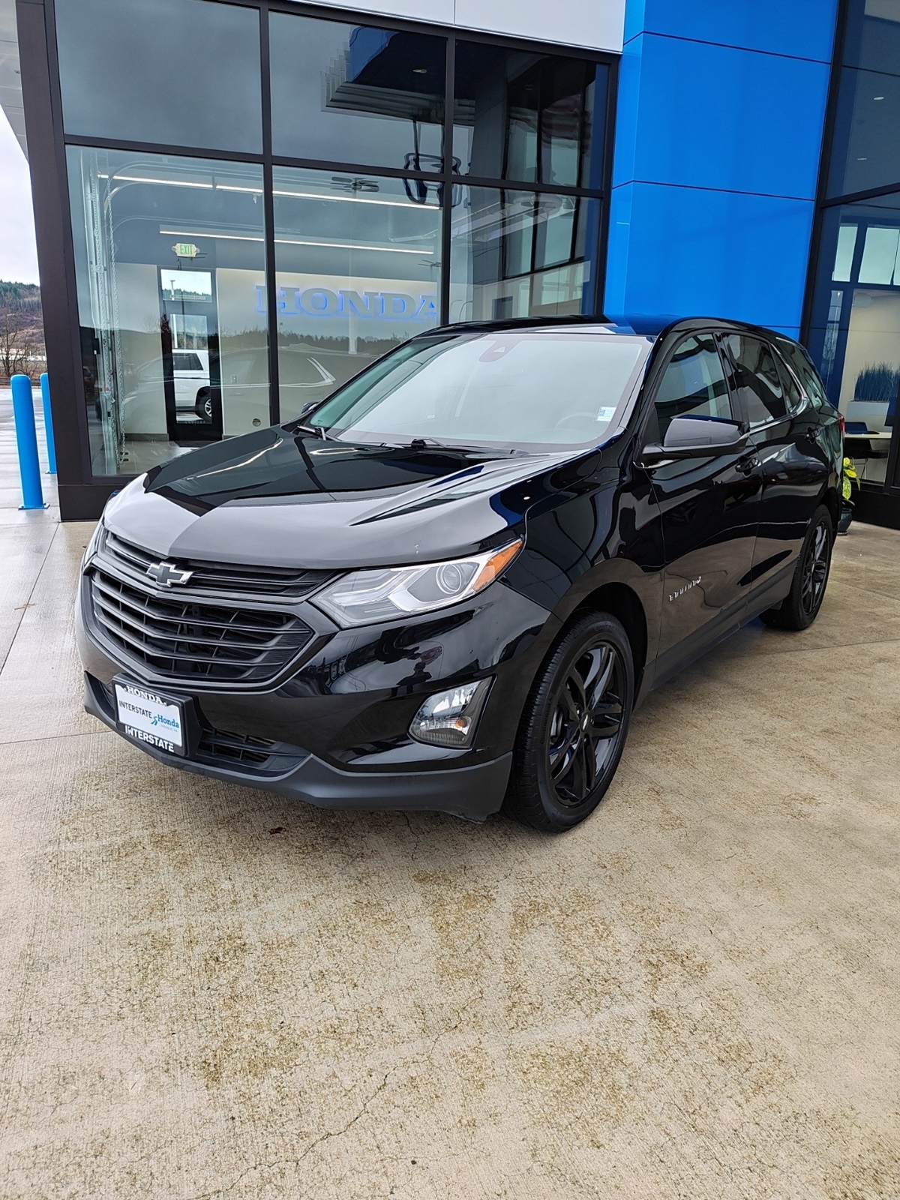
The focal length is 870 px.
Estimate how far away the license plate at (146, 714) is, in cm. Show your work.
Opposite edges: (114, 682), (184, 754)
Physical size ≈ 28.2 cm
Size in pixels = √((184 - 114)² + (754 - 682)²) = 100 px
Distance from the camera = focal length × physical size / size in pixels = 870 × 28.2 / 100 = 245.3 cm
